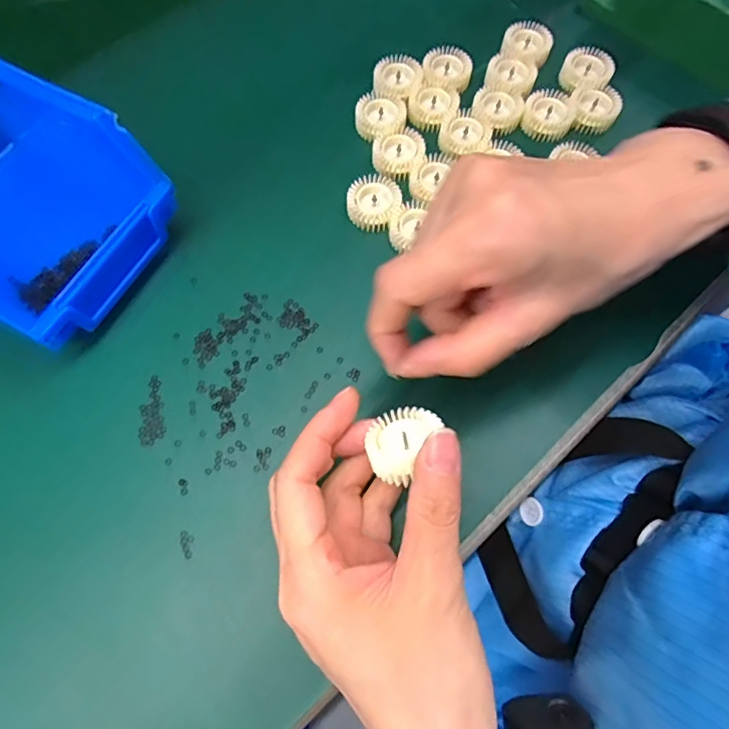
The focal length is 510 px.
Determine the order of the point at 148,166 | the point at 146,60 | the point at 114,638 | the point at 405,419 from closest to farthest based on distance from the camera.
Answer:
the point at 405,419, the point at 114,638, the point at 148,166, the point at 146,60

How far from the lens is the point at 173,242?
0.309 metres

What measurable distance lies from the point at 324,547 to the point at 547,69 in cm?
34.2

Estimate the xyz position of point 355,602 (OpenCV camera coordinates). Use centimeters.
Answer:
(-0.3, 8.0, 17.2)

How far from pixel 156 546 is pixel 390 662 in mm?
133

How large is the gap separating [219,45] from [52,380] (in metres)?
0.254

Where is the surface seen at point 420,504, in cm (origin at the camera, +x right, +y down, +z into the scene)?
(1.9, 4.9, 17.9)

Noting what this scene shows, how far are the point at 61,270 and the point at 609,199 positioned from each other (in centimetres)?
27.6

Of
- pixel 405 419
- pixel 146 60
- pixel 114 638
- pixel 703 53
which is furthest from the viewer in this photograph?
pixel 146 60

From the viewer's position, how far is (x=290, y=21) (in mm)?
358

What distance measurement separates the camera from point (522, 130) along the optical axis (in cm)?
33.0

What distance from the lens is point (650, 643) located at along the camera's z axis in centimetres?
20.3

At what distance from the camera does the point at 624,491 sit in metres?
0.329

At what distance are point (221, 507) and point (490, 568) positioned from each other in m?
0.213

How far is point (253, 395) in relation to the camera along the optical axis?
26.8 cm

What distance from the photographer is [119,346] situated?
0.277 meters

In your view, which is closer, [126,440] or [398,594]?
[398,594]

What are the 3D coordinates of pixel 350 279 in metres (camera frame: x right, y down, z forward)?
(-0.008, -0.049, 0.292)

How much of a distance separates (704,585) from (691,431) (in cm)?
17.1

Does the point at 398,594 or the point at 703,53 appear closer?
the point at 398,594

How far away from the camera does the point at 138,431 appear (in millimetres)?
261

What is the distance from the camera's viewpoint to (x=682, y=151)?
19.0cm

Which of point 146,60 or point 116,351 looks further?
point 146,60
